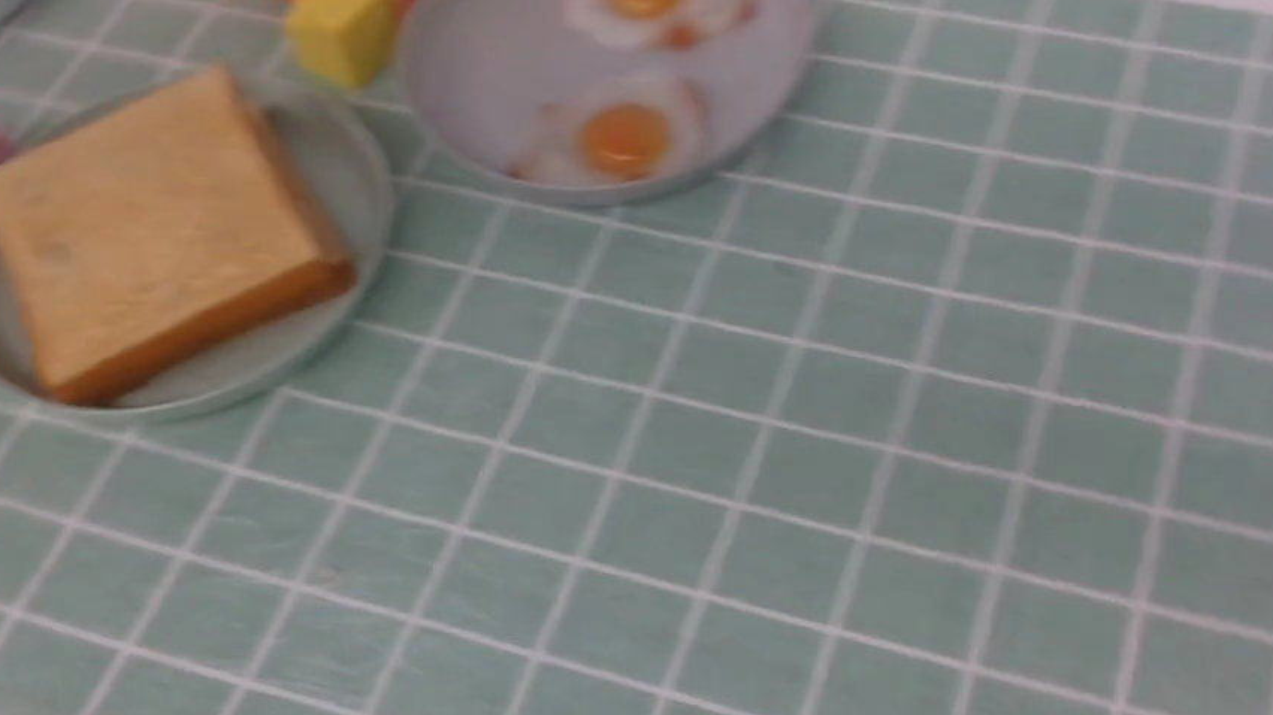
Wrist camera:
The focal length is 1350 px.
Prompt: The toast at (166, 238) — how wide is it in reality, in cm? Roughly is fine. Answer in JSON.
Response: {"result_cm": 12}

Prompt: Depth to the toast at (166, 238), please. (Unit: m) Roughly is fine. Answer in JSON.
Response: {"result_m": 0.54}

